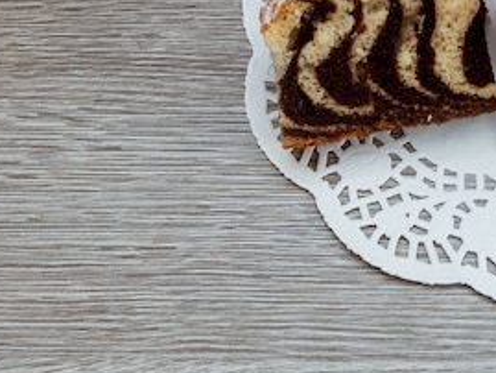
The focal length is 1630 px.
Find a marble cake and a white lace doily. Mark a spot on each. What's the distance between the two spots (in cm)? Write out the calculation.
Marble cake: at (380, 41), depth ≈ 54.2 cm
White lace doily: at (482, 159), depth ≈ 54.6 cm
Offset in the image plane ≈ 5.2 cm
Depth offset = 54.6 - 54.2 = 0.4 cm
Total distance = √(offset in the image plane² + depth offset²) = √(5.2² + 0.4²) = 5.2 cm
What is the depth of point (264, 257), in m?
0.543
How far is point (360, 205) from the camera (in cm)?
54.1
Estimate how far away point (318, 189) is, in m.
0.544
